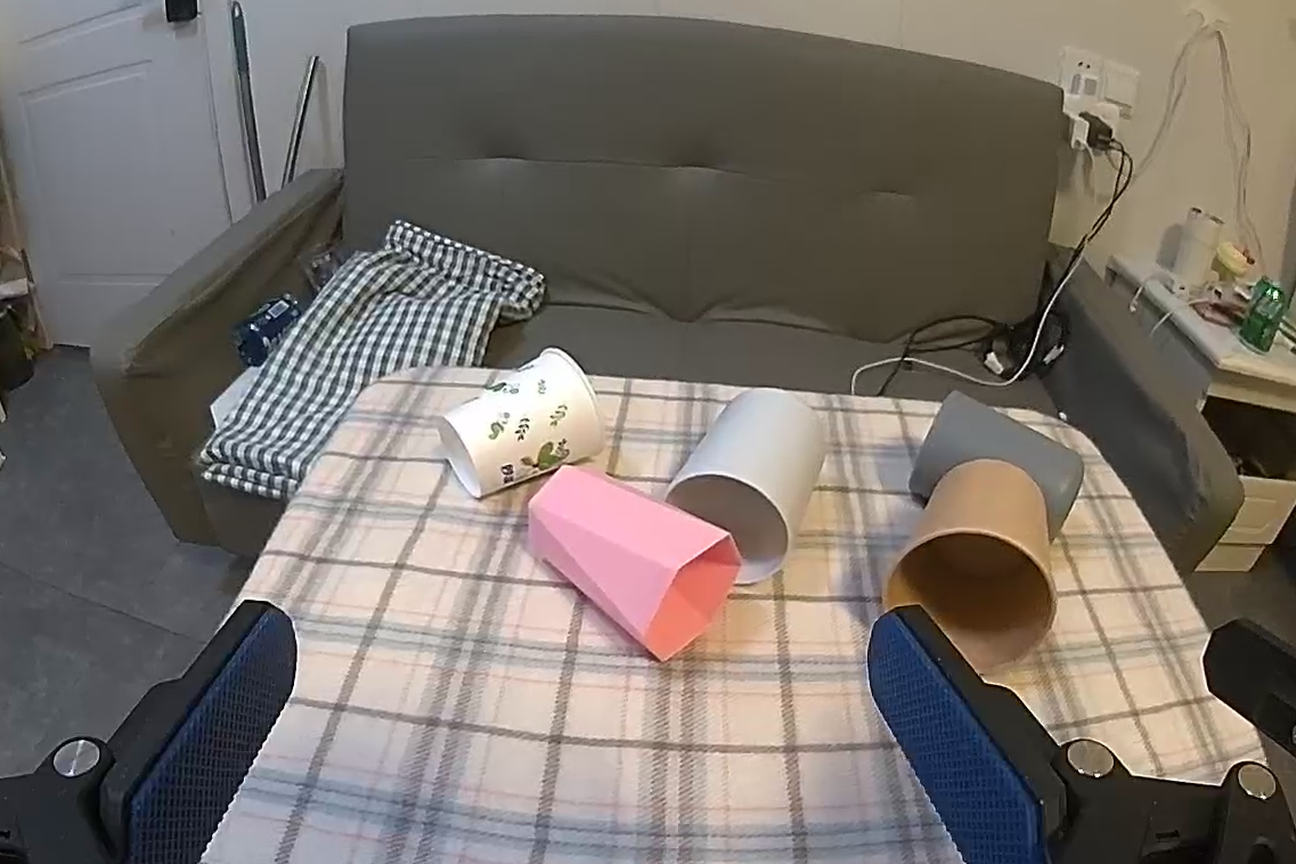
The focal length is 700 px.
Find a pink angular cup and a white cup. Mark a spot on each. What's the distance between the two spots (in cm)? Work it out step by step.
Pink angular cup: at (646, 563), depth ≈ 29.9 cm
White cup: at (532, 424), depth ≈ 39.7 cm
Offset across the image ≈ 8.1 cm
Depth offset = 39.7 − 29.9 = 9.8 cm
Distance = √(offset across the image² + depth offset²) = √(8.1² + 9.8²) = 12.7 cm
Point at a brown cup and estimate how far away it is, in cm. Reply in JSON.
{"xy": [976, 563], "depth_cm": 35.5}
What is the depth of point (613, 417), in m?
0.491
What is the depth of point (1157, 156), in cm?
89.6
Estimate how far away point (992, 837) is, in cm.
6.3
